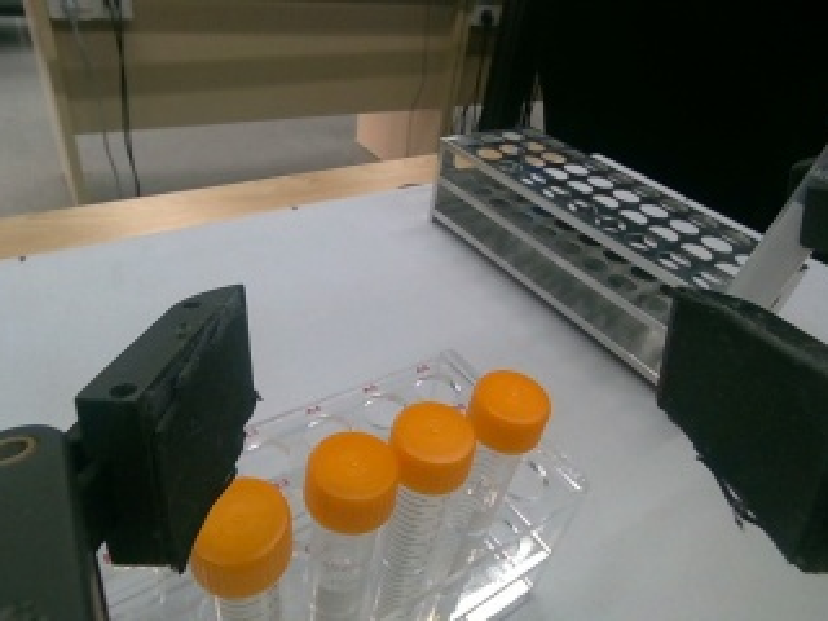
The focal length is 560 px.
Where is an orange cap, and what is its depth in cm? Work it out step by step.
Position in the image: (350, 485)
Edges: (350, 433), (350, 534)
Apparent span = 534 - 433 = 101 px
Real span: about 2.2 cm
Depth = focal length * real span / apparent span = 560 * 2.2 / 101 = 12.2 cm
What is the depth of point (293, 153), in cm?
232.9
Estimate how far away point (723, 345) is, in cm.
8.4
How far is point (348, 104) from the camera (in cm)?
171.6
